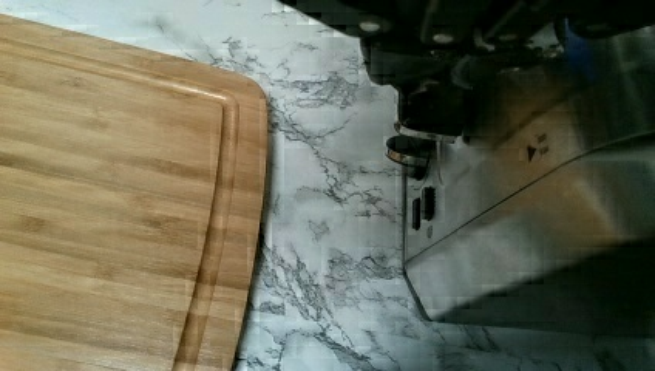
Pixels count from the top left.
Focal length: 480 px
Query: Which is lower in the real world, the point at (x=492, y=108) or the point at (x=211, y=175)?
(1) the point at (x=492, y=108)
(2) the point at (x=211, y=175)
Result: 2
